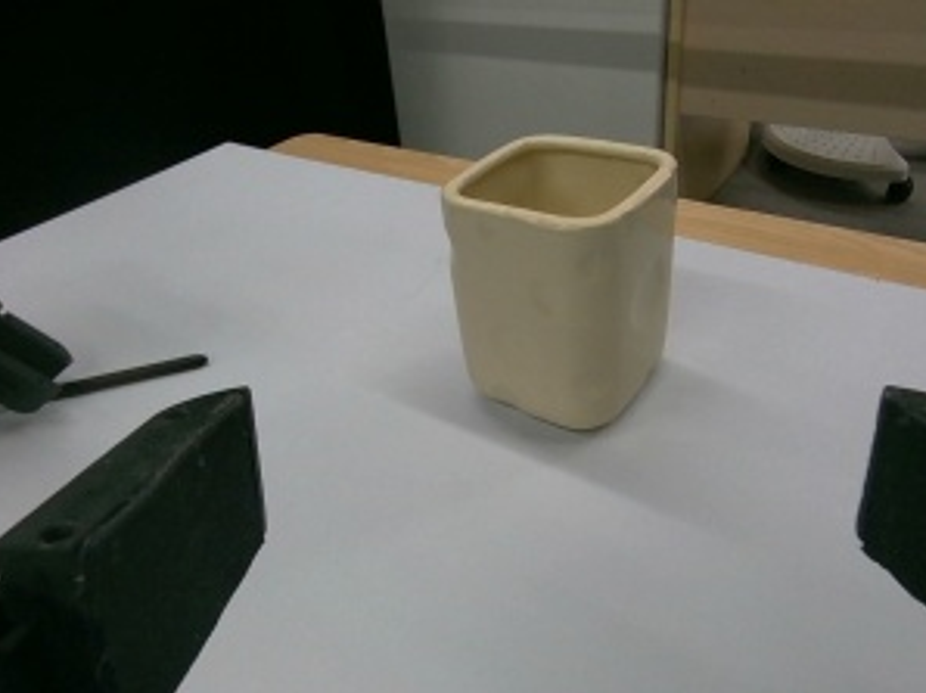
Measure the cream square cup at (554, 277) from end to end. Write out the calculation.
Physical size ≈ 12.8 cm
Edges: (547, 416), (562, 137)
Apparent size = √((562 - 547)² + (416 - 137)²) = 279 px
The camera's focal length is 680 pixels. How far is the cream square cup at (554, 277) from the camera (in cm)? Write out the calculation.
Depth = focal length × physical size / apparent size = 680 × 12.8 / 279 = 31.2 cm
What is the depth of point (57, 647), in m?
0.060
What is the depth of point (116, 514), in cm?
6.3
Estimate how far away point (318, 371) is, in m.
0.366
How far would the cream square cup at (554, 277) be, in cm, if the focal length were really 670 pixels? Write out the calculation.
Depth = focal length × physical size / apparent size = 670 × 12.8 / 279 = 30.7 cm
